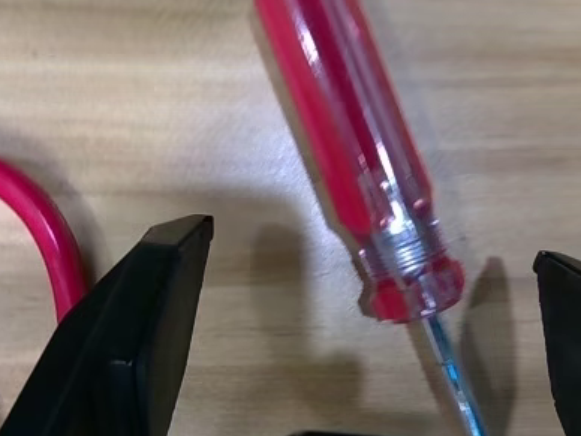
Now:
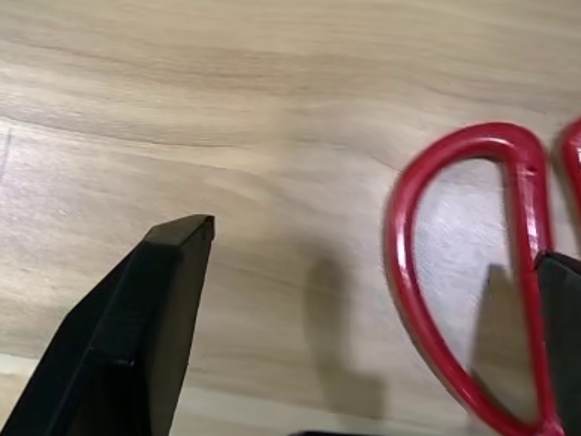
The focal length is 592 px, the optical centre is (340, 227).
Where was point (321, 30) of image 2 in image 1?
out of view
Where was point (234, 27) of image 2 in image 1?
out of view
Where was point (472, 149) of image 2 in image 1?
out of view
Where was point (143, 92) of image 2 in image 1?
out of view
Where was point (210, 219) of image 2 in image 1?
on the gripper
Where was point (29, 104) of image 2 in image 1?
out of view
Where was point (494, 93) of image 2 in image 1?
out of view
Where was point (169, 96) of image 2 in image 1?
out of view
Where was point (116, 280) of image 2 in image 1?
on the gripper
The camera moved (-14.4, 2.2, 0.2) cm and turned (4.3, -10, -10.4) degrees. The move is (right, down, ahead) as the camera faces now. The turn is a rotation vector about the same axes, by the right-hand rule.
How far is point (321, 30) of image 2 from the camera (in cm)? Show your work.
Match in image 1: out of view, so can't triangulate
Depth by eye ~ 15.0 cm
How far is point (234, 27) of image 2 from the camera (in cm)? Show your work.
Match in image 1: out of view, so can't triangulate
Depth by eye ~ 15.2 cm
